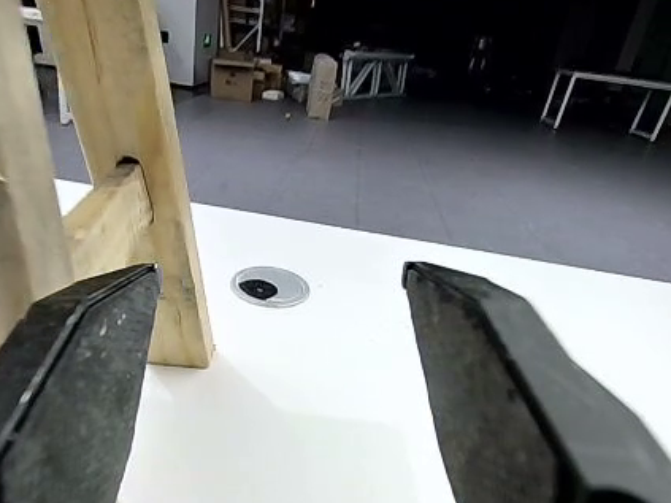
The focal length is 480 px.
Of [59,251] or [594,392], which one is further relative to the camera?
[59,251]

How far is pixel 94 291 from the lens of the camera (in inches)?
2.96

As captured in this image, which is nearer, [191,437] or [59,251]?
[59,251]

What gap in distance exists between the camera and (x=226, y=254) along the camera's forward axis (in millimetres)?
383

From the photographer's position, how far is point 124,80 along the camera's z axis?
0.19 meters

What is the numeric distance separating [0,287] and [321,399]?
186mm

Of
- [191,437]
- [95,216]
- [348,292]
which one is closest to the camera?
[95,216]

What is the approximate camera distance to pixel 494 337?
6.8 centimetres

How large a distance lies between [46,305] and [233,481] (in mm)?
161

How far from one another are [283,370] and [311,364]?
19 millimetres

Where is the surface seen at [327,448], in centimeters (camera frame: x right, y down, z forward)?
(-0.4, 9.3, 22.8)

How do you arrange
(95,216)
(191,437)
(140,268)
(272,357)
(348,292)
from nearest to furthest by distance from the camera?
(140,268) < (95,216) < (191,437) < (272,357) < (348,292)

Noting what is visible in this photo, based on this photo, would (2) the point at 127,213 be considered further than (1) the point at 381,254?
No

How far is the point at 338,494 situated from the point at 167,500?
71mm

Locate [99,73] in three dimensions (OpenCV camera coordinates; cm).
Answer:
(-9.4, -7.1, 18.3)

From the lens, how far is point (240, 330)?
297 mm

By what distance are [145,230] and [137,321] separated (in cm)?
13.4

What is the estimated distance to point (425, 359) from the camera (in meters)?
0.09

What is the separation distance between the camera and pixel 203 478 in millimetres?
202

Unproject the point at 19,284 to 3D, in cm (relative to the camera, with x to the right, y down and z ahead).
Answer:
(-6.7, 0.7, 9.6)

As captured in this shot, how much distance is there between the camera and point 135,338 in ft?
0.28

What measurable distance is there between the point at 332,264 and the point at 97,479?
1.084ft

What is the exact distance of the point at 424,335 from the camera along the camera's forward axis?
94 mm
